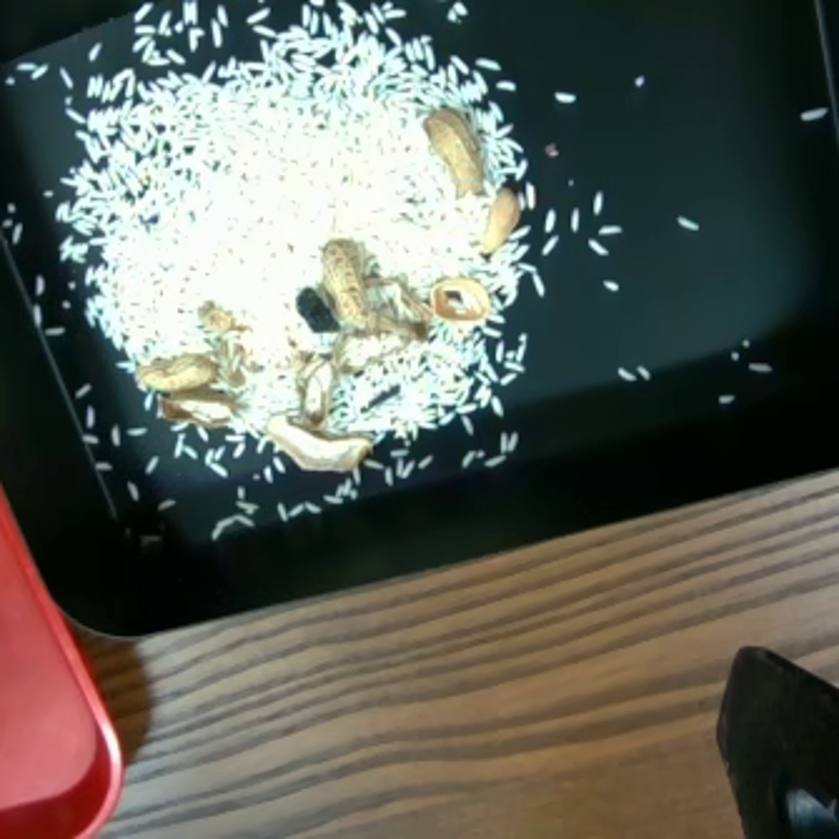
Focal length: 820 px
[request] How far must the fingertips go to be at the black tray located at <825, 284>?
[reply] I estimate 214 mm.
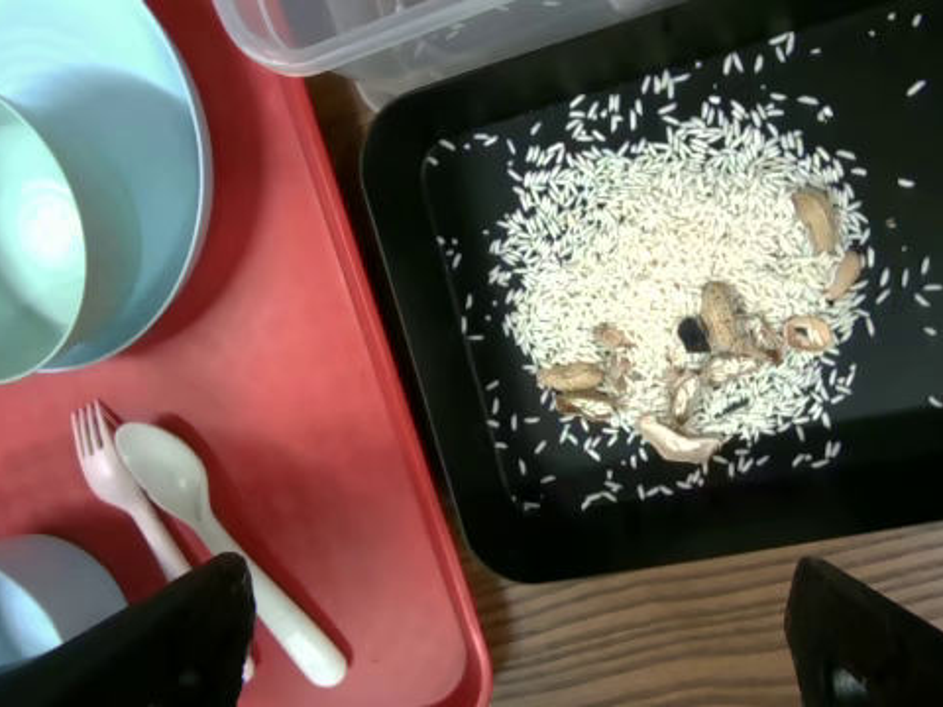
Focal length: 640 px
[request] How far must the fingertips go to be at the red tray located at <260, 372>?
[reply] I estimate 228 mm.
